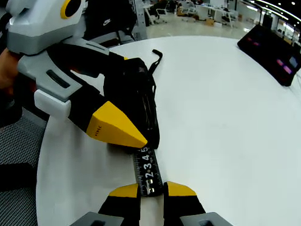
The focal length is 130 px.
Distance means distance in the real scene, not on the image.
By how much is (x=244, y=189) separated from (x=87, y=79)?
0.38 meters

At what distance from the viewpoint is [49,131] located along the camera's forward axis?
7.83 inches

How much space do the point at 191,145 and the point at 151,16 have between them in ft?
15.05

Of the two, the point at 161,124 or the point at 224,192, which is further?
the point at 161,124

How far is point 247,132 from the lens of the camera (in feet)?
0.47

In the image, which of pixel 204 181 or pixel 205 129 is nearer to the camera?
pixel 204 181

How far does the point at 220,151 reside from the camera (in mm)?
136

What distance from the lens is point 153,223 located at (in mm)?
97

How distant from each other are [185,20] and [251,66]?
3.99 meters

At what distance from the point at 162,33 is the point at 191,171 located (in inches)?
113.09

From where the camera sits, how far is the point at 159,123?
0.583 ft

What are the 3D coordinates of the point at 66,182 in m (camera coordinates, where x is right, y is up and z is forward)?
(-0.120, -0.096, 0.134)

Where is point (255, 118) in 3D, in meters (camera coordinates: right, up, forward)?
(0.166, -0.006, 0.154)

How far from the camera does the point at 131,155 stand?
153 millimetres

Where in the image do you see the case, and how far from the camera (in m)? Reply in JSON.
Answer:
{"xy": [133, 101], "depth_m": 0.121}

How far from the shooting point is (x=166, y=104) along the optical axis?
0.645 feet

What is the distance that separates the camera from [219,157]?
0.431 feet

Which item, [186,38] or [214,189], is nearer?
[214,189]
